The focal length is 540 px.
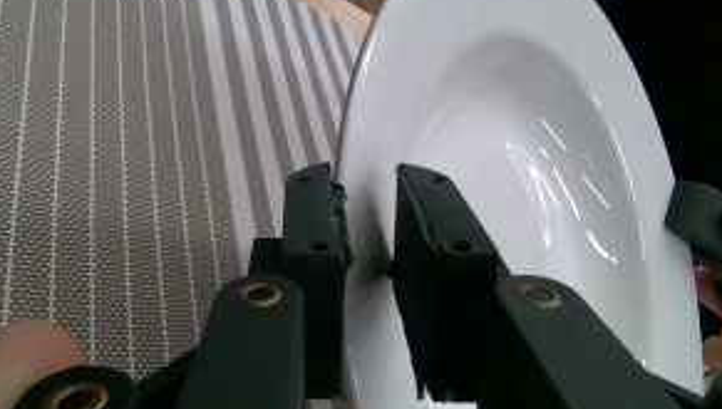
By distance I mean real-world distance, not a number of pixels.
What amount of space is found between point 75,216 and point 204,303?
5.7 cm

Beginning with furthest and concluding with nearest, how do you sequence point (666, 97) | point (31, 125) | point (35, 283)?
point (666, 97), point (31, 125), point (35, 283)

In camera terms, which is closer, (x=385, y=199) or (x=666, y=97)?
(x=385, y=199)

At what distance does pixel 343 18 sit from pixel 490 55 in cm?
28.0

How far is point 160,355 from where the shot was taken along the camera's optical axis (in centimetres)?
18.1

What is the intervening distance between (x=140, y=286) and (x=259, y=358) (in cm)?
14.5

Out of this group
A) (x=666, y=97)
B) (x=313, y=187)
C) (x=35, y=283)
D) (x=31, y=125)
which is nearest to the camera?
(x=313, y=187)

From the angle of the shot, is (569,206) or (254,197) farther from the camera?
(254,197)

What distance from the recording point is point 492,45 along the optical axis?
182 mm

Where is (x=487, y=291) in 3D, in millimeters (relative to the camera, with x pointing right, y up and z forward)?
(18, -12, 79)

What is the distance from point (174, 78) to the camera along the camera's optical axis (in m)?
0.252

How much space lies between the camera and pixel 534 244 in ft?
0.692

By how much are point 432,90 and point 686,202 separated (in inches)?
5.47

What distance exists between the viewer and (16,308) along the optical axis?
0.155m

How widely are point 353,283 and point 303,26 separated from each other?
31.8 centimetres

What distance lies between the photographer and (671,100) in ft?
4.426

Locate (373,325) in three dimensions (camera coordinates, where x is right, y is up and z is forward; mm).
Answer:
(2, -22, 100)

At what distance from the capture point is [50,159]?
18.5cm

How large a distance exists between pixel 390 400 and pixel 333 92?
0.279m

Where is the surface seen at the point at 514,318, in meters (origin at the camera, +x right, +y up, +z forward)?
(0.019, -0.014, 0.068)

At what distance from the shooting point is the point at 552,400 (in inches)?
2.24

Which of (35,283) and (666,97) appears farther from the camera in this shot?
(666,97)

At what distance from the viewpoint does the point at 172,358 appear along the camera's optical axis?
0.184m
